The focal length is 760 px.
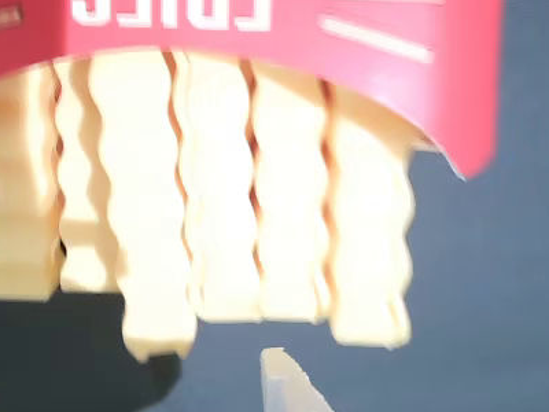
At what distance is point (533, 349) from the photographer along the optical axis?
0.156 m

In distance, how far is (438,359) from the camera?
0.155m

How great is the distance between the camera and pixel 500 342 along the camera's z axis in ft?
0.509

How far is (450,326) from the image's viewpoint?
0.503 feet
